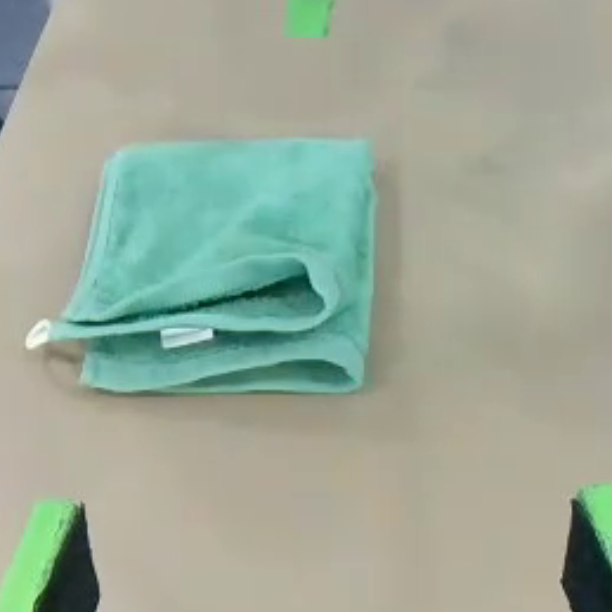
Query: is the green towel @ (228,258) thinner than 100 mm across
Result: no
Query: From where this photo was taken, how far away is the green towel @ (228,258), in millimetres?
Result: approximately 516 mm
